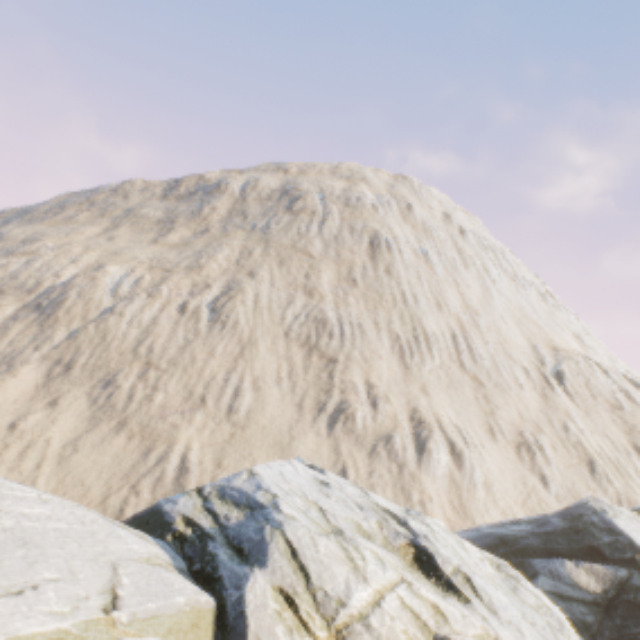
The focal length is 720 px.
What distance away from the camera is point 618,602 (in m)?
24.5

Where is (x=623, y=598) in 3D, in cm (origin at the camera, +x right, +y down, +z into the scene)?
(1062, 982, 2436)

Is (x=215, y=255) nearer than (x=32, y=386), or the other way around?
(x=32, y=386)

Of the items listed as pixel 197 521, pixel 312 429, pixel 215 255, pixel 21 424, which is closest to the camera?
pixel 197 521

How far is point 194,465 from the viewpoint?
41627mm

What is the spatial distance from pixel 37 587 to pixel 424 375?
157 feet

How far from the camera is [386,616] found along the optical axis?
41.3 ft

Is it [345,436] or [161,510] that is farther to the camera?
[345,436]

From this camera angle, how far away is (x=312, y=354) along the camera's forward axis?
55284mm

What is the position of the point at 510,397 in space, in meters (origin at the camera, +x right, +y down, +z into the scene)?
(15.34, 6.53, 57.71)

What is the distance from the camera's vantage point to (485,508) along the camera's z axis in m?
43.2

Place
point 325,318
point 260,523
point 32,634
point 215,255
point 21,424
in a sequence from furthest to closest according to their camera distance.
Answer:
point 215,255 > point 325,318 > point 21,424 > point 260,523 > point 32,634

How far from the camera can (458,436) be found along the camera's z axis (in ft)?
163

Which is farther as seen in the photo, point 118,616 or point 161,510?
point 161,510

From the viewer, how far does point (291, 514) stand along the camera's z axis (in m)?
13.8

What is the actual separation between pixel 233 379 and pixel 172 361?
487 cm

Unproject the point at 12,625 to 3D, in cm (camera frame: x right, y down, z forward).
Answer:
(-402, 402, 905)

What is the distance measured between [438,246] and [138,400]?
4274 centimetres

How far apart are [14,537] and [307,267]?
57250mm

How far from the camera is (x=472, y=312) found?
69.4m

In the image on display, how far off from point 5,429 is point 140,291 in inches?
785

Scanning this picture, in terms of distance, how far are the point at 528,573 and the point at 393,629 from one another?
1486 cm

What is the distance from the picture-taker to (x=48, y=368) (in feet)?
165
